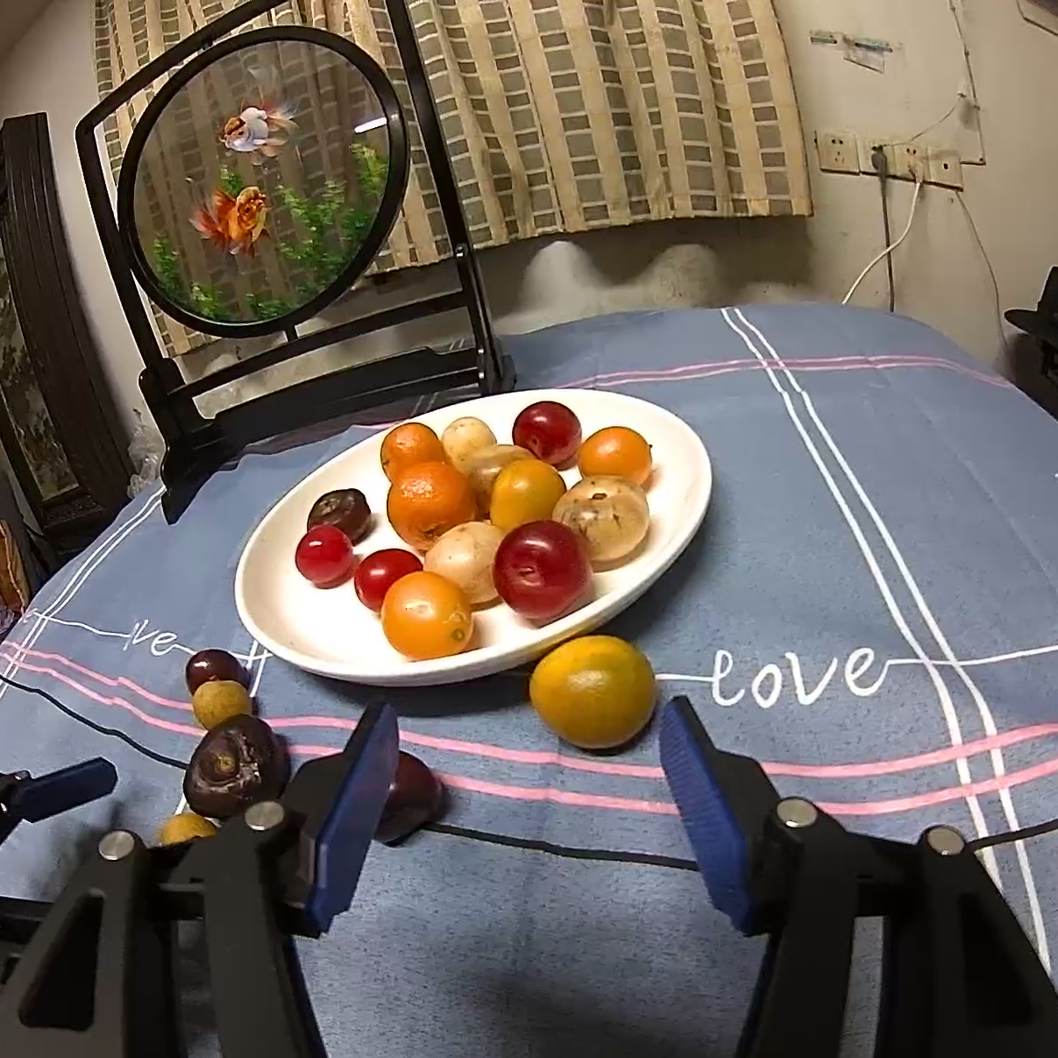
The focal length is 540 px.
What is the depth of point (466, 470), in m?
0.288
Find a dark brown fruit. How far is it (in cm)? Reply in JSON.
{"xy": [239, 765], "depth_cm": 17.7}
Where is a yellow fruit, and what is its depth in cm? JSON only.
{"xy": [594, 690], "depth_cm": 16.5}
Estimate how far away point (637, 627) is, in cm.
21.6
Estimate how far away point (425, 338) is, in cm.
105.5
